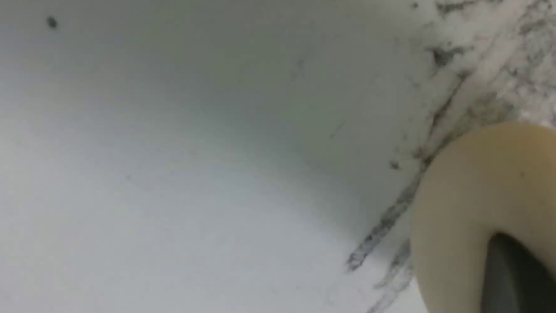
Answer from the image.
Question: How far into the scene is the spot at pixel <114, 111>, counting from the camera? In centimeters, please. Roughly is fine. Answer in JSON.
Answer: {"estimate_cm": 15}

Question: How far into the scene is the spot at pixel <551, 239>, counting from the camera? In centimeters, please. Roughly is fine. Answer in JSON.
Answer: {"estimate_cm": 10}

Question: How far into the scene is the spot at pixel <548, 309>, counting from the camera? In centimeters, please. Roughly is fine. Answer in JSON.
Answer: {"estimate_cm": 9}

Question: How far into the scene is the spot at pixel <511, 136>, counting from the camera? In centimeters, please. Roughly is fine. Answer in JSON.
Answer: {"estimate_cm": 13}

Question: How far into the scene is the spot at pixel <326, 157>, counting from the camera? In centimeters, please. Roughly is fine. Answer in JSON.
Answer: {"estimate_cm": 15}

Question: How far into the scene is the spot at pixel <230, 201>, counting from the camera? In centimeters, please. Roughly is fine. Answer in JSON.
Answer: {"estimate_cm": 16}

